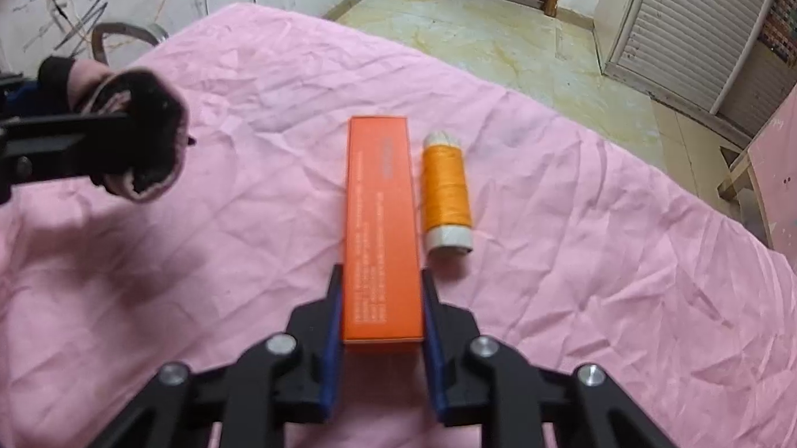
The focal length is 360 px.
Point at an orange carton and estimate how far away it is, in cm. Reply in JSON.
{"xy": [382, 312], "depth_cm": 9.7}
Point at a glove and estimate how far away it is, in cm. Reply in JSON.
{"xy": [142, 91], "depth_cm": 8.6}
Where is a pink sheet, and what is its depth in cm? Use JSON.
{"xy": [155, 296], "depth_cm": 12.4}
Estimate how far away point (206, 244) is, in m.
0.140
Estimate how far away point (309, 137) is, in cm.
17.6
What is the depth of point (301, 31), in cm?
24.0
